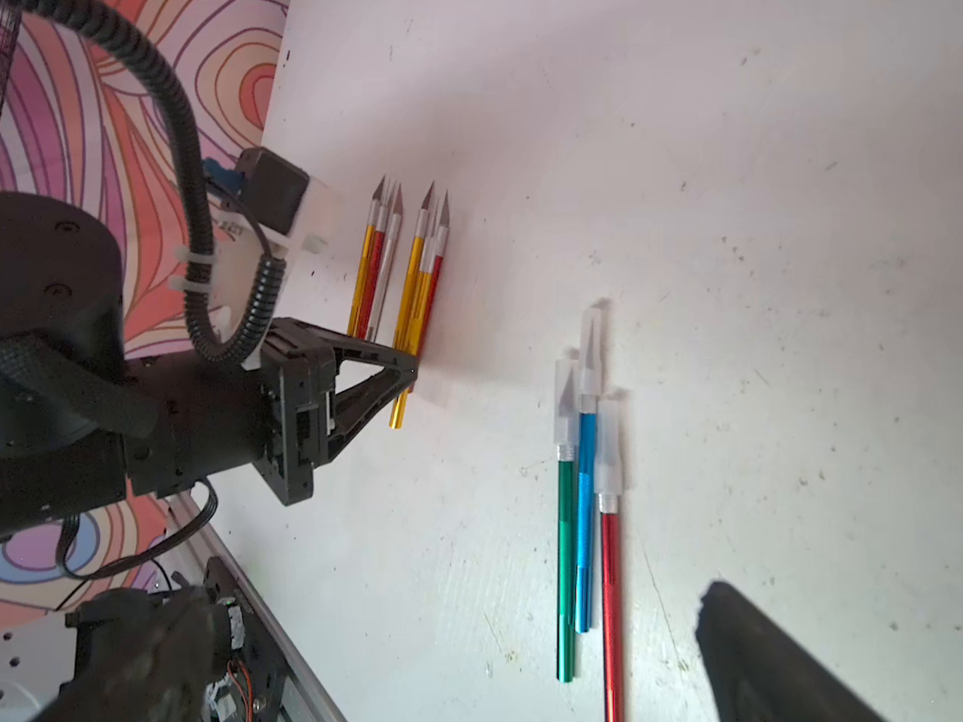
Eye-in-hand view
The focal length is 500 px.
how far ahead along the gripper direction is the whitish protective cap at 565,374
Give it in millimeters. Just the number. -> 162
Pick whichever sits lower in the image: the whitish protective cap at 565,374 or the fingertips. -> The fingertips.
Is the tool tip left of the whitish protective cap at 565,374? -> Yes.
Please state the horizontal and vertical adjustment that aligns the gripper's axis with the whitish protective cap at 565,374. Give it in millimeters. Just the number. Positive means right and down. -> 54, 50
